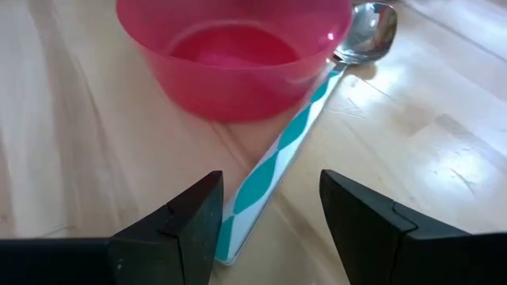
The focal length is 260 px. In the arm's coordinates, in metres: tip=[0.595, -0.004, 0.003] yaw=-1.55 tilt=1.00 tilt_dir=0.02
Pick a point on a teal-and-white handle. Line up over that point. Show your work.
Teal-and-white handle: at (277, 154)
Where the gripper would land: (276, 193)
Gap right in the image ~ 0.000 m
Gap up in the image ~ 0.020 m
Image right, in the arm's axes = (cos(yaw), sin(yaw)) = (cos(-1.55), sin(-1.55)) = (0.021, -1.000)
Image up, in the arm's axes = (-sin(yaw), cos(yaw)) = (1.000, 0.021)
Move = gap right * image right + gap up * image up = 0.000 * (0.021, -1.000) + 0.020 * (1.000, 0.021) = (0.020, 0.000) m
Goal = tip + move = (0.595, -0.004) + (0.020, 0.000) = (0.615, -0.004) m
Distance to move = sqrt(0.020**2 + 0.000**2) = 0.02000 m
Lined up already (within 0.02 m)? 0.02000 >= 0.02, so no
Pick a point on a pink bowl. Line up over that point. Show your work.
Pink bowl: at (234, 55)
Where the gripper would land: (276, 193)
Gap right in the image ~ -0.024 m
Gap up in the image ~ 0.097 m
Image right, in the arm's axes = (cos(yaw), sin(yaw)) = (cos(-1.55), sin(-1.55)) = (0.021, -1.000)
Image up, in the arm's axes = (-sin(yaw), cos(yaw)) = (1.000, 0.021)
Move = gap right * image right + gap up * image up = -0.024 * (0.021, -1.000) + 0.097 * (1.000, 0.021) = (0.096, 0.026) m
Goal = tip + move = (0.595, -0.004) + (0.096, 0.026) = (0.691, 0.022) m
Distance to move = sqrt(0.096**2 + 0.026**2) = 0.099 m
Lined up already (within 0.02 m)? 0.099 >= 0.02, so no
